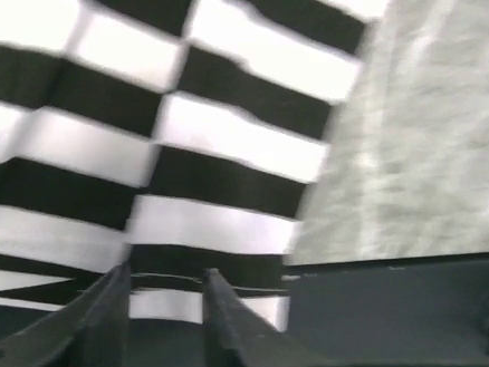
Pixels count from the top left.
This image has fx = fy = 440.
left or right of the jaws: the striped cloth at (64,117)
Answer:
left
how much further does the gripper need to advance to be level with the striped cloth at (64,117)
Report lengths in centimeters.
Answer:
around 5.3 cm
